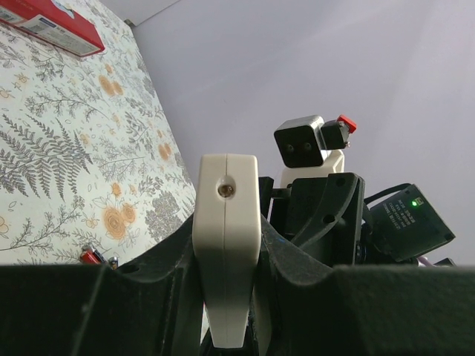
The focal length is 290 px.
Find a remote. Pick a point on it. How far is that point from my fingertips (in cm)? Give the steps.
Where the fingertips would meet: at (229, 215), depth ≈ 14.9 cm
Remote: at (226, 223), depth ≈ 8.1 cm
Ahead = object depth − fingertip depth = 8.1 − 14.9 = -6.8 cm
Right of the fingertips ≈ 0.0 cm
Down from the fingertips ≈ -0.6 cm
Total distance = √(ahead² + right² + down²) = √((-6.8)² + 0.0² + (-0.6)²) = 6.8 cm
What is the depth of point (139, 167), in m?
0.511
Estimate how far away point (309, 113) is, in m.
0.736
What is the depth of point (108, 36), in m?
0.600
